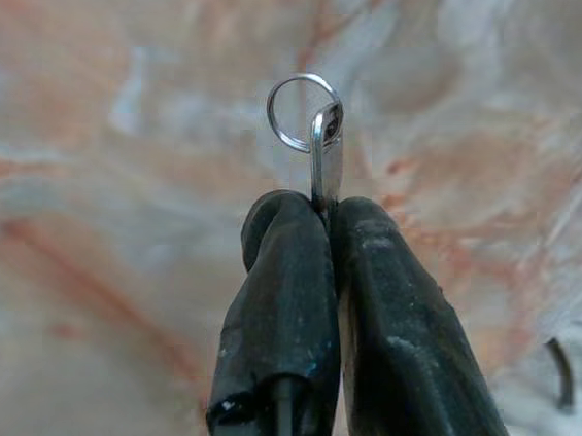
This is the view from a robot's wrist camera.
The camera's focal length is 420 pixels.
What's the distance to the spot at pixel x=469, y=73 from the camera position? Tell me briefly.
The spot at pixel x=469, y=73 sits about 241 millimetres away.
Give the depth of the spot at pixel x=424, y=170 relative to the camera. Tell me briefly.
Around 266 millimetres.
Give the depth of the spot at pixel x=71, y=12 relative to the camera. Tell me briefly.
Roughly 140 millimetres from the viewpoint.
Compute the depth of the spot at pixel x=432, y=288 in camera coordinates. Tell me briefly.
Roughly 66 millimetres.
Let me know the depth of the spot at pixel x=417, y=184. Tell me briefly.
Looks like 270 millimetres.
